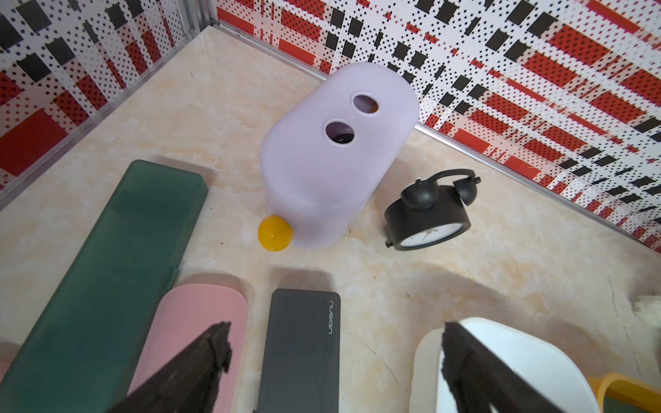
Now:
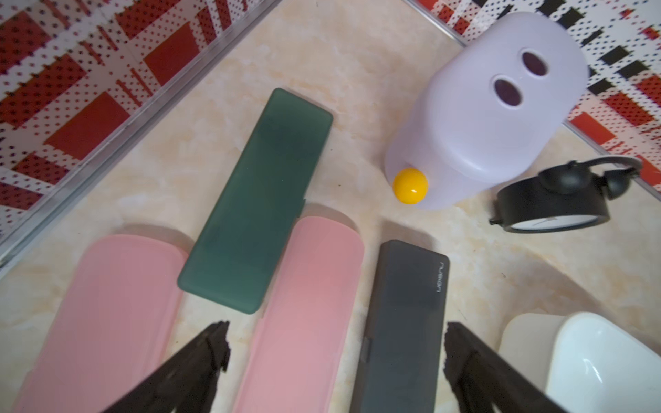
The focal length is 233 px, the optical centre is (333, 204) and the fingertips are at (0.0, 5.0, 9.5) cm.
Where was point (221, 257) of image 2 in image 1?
[57, 363]
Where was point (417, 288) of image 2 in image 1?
[307, 335]
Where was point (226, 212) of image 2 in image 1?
[65, 306]
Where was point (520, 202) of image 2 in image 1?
[399, 222]
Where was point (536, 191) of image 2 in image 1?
[407, 209]
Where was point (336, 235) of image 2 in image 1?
[212, 300]
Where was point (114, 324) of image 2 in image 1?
out of view
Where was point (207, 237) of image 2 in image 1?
[36, 342]
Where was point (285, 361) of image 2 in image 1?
out of view
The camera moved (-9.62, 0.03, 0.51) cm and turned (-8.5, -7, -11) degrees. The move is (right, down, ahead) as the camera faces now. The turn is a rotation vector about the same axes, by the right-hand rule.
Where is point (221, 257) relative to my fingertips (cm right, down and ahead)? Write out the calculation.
Same point in image 1: (57, 363)
Lens distortion: small
With the camera's turn undone = (57, 363) rotated by (8.5, 7, 11) degrees = (114, 260)
Disparity in x = 114 - 221 = -107 px
Pixels from centre = 114 - 333 = -219 px
Depth = (focal length × move right - pixels from centre × move ahead) / disparity = (233 × (-9.62) - (-219) × 0.51) / (-107) = (-2241.46 - (-111.69)) / (-107) = -2129.77 / (-107) = 19.9 cm
Right of the camera ≈ -9.6 cm
Down from the camera ≈ 4.3 cm
From the fingertips = (right, down, depth) - fingertips = (-9.6, 4.3, 19.9) - (0.0, 5.0, 9.5) = (-9.6, -0.7, 10.4) cm
Would closing now pinch that exact spot? no
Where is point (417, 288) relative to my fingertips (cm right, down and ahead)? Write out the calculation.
Same point in image 1: (307, 335)
Lens distortion: small
With the camera's turn undone = (307, 335) rotated by (8.5, 7, 11) degrees = (317, 288)
Disparity in x = 317 - 417 = -100 px
Pixels from centre = 317 - 333 = -16 px
Depth = (focal length × move right - pixels from centre × move ahead) / disparity = (233 × (-9.62) - (-16) × 0.51) / (-100) = (-2241.46 - (-8.16)) / (-100) = -2233.3 / (-100) = 22.3 cm
Right of the camera ≈ 8.0 cm
Down from the camera ≈ 7.6 cm
From the fingertips = (right, down, depth) - fingertips = (8.0, 7.6, 22.3) - (0.0, 5.0, 9.5) = (8.0, 2.6, 12.8) cm
Would closing now pinch that exact spot? no
